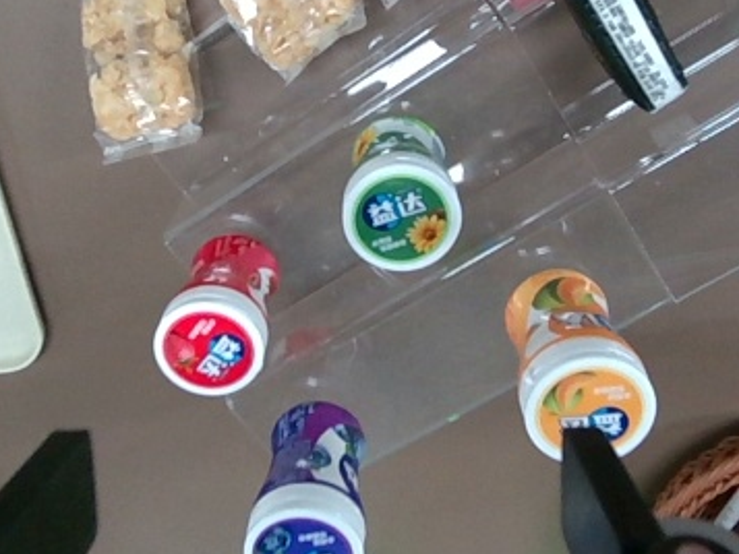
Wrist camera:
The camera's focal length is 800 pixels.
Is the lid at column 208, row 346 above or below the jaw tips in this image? above
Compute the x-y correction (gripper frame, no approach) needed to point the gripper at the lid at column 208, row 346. 80 mm left / 68 mm down
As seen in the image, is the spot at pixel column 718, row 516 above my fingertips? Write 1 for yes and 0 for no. 0
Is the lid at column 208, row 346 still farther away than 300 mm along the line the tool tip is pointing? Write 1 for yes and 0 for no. 0
